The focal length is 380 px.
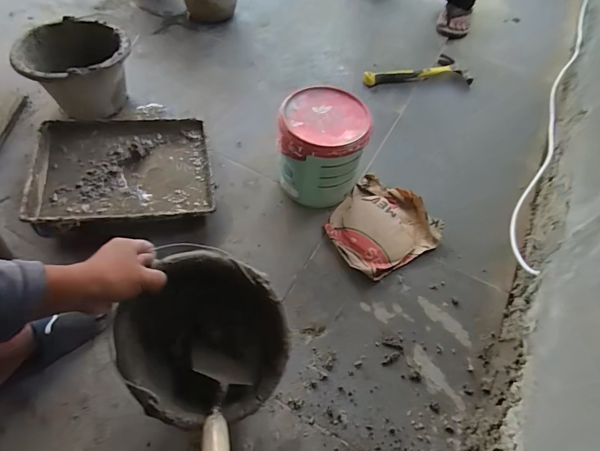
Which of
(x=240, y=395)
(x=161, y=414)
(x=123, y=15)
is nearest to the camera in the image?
(x=161, y=414)

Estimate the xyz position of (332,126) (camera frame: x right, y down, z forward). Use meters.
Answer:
(0.064, -0.192, 0.737)

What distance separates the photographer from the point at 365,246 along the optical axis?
78.9cm

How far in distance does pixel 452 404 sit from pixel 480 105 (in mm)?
802

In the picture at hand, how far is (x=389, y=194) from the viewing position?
0.88 m

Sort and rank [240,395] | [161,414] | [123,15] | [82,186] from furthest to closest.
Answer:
1. [123,15]
2. [82,186]
3. [240,395]
4. [161,414]

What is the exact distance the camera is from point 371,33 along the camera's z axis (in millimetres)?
1273

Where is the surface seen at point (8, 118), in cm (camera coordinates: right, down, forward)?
(-74.1, -27.2, 96.2)

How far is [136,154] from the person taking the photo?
33.99 inches

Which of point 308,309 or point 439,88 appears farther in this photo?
point 439,88

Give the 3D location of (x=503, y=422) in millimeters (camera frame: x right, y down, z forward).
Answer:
(293, 283, 545)

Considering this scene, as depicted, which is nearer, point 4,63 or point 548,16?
point 4,63

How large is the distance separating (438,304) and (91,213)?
2.337 ft

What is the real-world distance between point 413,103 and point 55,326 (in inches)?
39.26

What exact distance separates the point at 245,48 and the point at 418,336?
0.98m

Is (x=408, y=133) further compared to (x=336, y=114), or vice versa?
(x=408, y=133)

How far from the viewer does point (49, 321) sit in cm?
60.6

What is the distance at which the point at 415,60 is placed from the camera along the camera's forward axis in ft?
4.12

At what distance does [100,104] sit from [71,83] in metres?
0.09

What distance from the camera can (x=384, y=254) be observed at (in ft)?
2.58

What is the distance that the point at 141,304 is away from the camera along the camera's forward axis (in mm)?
610

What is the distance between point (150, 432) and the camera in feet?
1.98

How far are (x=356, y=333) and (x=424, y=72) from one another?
32.92 inches
